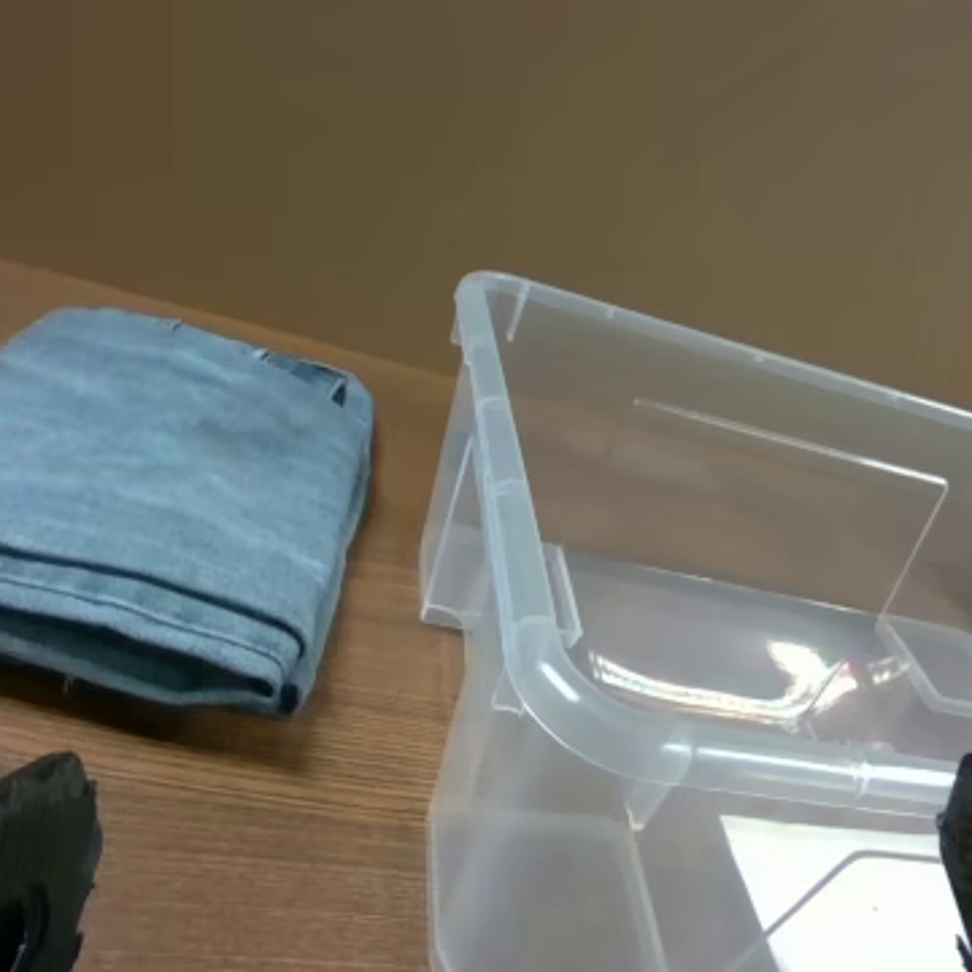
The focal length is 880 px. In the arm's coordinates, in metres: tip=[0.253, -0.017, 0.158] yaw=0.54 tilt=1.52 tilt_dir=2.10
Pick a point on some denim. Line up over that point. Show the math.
Denim: pixel (90, 530)
Spot straight below the gripper: below the image
Error right in the image ≈ -0.116 m
Error up in the image ≈ 0.185 m
Image right, in the arm's axes = (cos(yaw), sin(yaw)) = (cos(0.54), sin(0.54)) = (0.858, 0.514)
Image up, in the arm's axes = (-sin(yaw), cos(yaw)) = (-0.514, 0.858)
Move = error right × image right + error up × image up = -0.116 × (0.858, 0.514) + 0.185 × (-0.514, 0.858) = (-0.195, 0.099) m
Goal = tip + move = (0.253, -0.017) + (-0.195, 0.099) = (0.058, 0.082) m
Length of the move = √((-0.195)² + 0.099²) = 0.219 m
Lined up already (within 0.02 m)? 0.219 ≥ 0.02, so no
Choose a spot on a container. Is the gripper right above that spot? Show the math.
Container: pixel (800, 581)
Spot straight below the gripper: below the image
Error right in the image ≈ 0.214 m
Error up in the image ≈ 0.346 m
Image right, in the arm's axes = (cos(yaw), sin(yaw)) = (cos(0.54), sin(0.54)) = (0.858, 0.514)
Image up, in the arm's axes = (-sin(yaw), cos(yaw)) = (-0.514, 0.858)
Move = error right × image right + error up × image up = 0.214 × (0.858, 0.514) + 0.346 × (-0.514, 0.858) = (0.006, 0.407) m
Goal = tip + move = (0.253, -0.017) + (0.006, 0.407) = (0.259, 0.390) m
Length of the move = √(0.006² + 0.407²) = 0.407 m
Lined up (within 0.02 m)? 0.407 ≥ 0.02, so no
